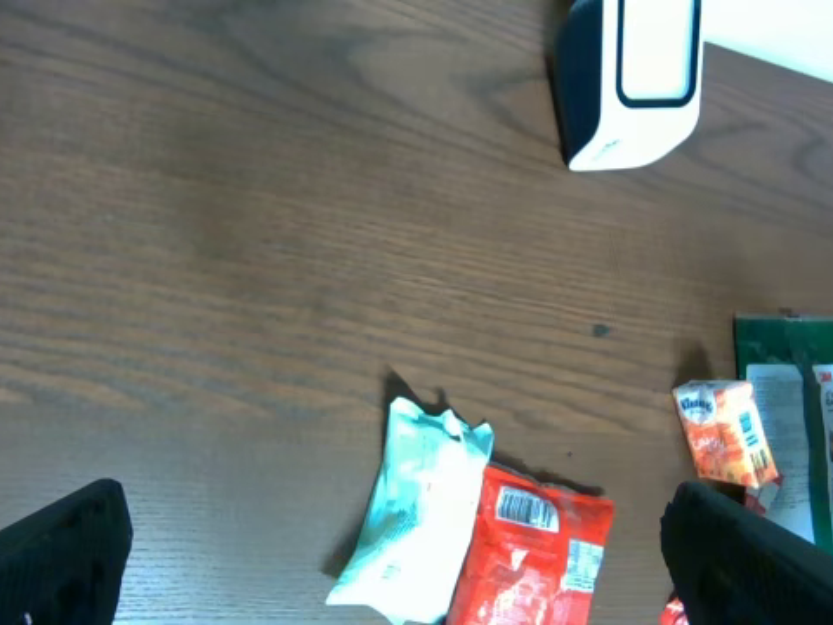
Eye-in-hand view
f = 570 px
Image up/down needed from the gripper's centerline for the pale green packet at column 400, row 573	down
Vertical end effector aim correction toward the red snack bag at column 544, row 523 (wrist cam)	down
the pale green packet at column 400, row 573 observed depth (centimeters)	33.6
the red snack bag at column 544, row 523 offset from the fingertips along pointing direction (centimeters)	19.7
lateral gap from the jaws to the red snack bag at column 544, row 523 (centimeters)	9.9 right
